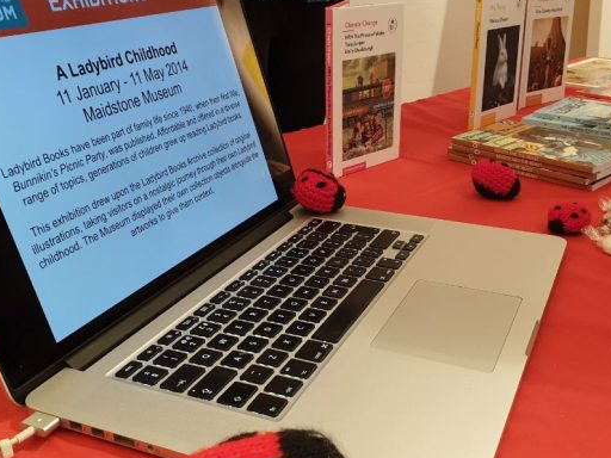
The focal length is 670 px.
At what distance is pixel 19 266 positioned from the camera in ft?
1.53

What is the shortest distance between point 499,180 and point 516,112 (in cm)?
45

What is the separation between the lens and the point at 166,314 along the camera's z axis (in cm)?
55

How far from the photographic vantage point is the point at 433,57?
2.52m

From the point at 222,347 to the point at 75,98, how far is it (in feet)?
0.74

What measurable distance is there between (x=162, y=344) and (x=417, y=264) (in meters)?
0.25

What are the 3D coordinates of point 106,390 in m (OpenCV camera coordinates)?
(-0.13, 0.11, 0.46)

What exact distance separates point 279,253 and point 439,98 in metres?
0.82

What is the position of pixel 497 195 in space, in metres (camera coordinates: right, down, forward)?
(0.24, -0.04, 0.83)

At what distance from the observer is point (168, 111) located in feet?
2.04

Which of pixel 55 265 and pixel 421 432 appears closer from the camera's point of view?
pixel 421 432

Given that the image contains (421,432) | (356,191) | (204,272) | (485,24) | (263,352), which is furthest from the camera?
(485,24)

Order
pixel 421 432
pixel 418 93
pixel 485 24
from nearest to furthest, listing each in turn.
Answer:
pixel 421 432, pixel 485 24, pixel 418 93

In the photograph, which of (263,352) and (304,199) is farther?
(304,199)

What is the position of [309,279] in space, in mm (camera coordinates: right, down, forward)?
(4, 45, 602)

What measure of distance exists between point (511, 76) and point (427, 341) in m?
0.81

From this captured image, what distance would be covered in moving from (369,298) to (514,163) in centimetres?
45

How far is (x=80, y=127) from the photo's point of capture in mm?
535

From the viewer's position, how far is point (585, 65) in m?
1.59

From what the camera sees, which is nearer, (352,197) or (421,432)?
(421,432)

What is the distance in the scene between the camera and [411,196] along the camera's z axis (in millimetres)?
865

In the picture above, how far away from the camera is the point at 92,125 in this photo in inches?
21.5

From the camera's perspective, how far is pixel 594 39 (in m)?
2.51
